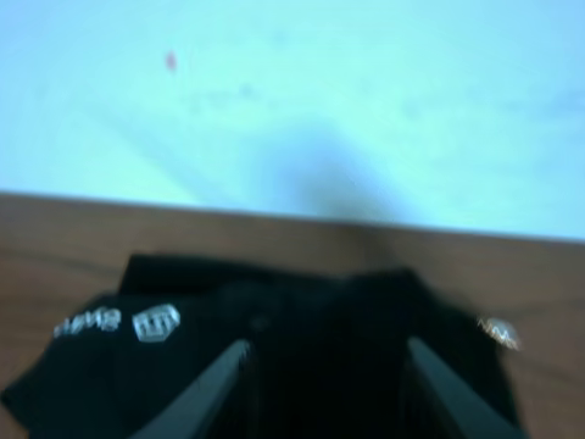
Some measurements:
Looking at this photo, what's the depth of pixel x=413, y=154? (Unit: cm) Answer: 31.9
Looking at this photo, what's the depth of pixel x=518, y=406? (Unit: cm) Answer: 27.6
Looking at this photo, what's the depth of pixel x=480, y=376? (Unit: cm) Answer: 24.5
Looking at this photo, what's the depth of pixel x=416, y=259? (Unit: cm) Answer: 36.5
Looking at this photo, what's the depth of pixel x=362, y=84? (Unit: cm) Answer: 28.1
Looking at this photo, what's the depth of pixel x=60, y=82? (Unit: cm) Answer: 33.9
